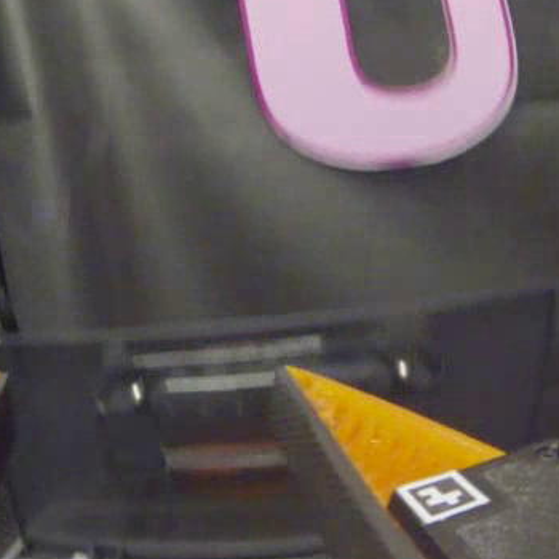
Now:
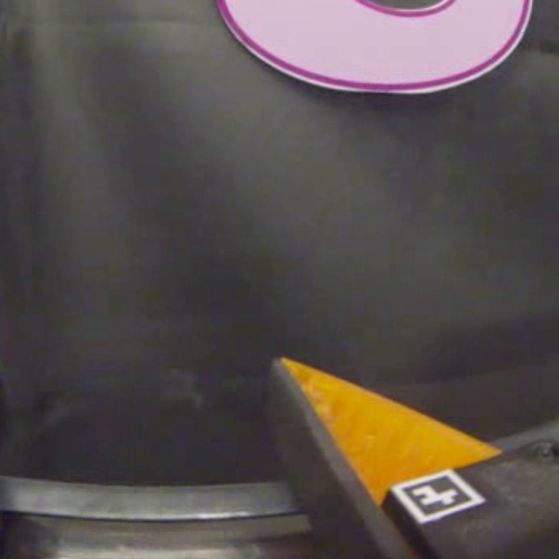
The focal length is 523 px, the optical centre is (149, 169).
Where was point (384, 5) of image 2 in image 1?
[394, 92]
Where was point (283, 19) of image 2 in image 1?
[316, 118]
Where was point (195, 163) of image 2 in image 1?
[258, 235]
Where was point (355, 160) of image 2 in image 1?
[386, 219]
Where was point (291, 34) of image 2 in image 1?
[323, 129]
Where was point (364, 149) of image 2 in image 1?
[393, 209]
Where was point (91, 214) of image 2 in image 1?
[179, 283]
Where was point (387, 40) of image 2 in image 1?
[400, 122]
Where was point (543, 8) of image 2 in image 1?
[527, 65]
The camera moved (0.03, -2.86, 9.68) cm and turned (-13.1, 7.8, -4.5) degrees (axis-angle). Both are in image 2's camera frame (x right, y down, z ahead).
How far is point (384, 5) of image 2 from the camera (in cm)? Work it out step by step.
Same point in image 1: (394, 92)
Lens distortion: too large to triangulate
Estimated depth: about 33.1 cm
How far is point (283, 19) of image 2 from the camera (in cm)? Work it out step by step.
Same point in image 1: (316, 118)
Lens distortion: too large to triangulate
Estimated depth: about 34.7 cm
